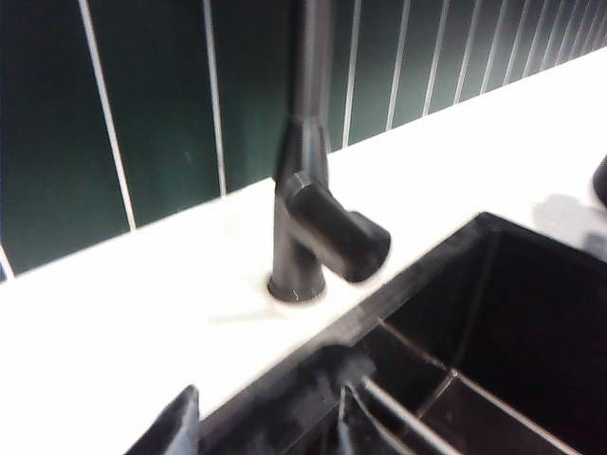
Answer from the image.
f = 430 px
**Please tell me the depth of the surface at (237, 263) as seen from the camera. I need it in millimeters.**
372

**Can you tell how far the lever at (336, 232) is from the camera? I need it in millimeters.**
258

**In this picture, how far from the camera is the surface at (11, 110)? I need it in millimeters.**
226

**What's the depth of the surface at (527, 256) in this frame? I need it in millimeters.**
429

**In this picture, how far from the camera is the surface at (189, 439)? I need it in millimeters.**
87

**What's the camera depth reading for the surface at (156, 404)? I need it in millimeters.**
262

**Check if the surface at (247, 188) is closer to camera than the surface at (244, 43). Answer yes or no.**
no

